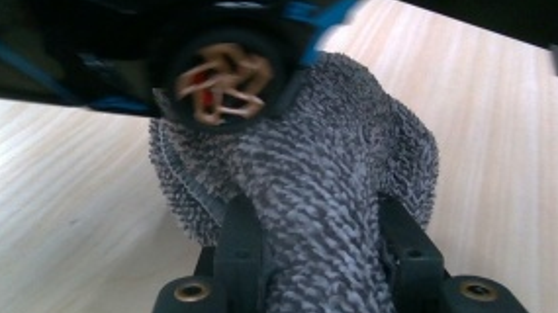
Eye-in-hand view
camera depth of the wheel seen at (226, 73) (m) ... 0.075
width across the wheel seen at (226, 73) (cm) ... 2.1
